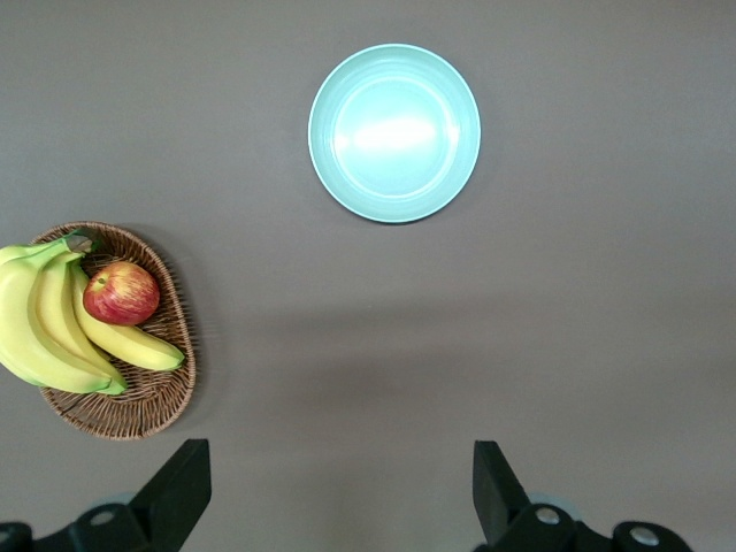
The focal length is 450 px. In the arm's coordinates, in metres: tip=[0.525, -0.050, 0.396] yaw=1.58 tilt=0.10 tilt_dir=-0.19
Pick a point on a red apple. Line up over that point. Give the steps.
Red apple: pixel (121, 293)
Spot straight below the gripper: (369, 270)
Error right in the image ≈ -0.276 m
Error up in the image ≈ -0.009 m
Image right, in the arm's axes = (cos(yaw), sin(yaw)) = (cos(1.58), sin(1.58)) = (-0.009, 1.000)
Image up, in the arm's axes = (-sin(yaw), cos(yaw)) = (-1.000, -0.009)
Move = error right × image right + error up × image up = -0.276 × (-0.009, 1.000) + (-0.009) × (-1.000, -0.009) = (0.011, -0.276) m
New position = tip + move = (0.525, -0.050) + (0.011, -0.276) = (0.536, -0.326) m
Length of the move = √(0.011² + (-0.276)²) = 0.276 m
Lined up before the move (within 0.02 m)? 0.276 ≥ 0.02, so no
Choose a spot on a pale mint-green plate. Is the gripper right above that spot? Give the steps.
Pale mint-green plate: pixel (395, 121)
Spot straight below the gripper: (369, 270)
Error right in the image ≈ 0.034 m
Error up in the image ≈ 0.178 m
Image right, in the arm's axes = (cos(yaw), sin(yaw)) = (cos(1.58), sin(1.58)) = (-0.009, 1.000)
Image up, in the arm's axes = (-sin(yaw), cos(yaw)) = (-1.000, -0.009)
Move = error right × image right + error up × image up = 0.034 × (-0.009, 1.000) + 0.178 × (-1.000, -0.009) = (-0.178, 0.032) m
New position = tip + move = (0.525, -0.050) + (-0.178, 0.032) = (0.347, -0.018) m
Length of the move = √((-0.178)² + 0.032²) = 0.181 m
Lined up (within 0.02 m)? 0.181 ≥ 0.02, so no
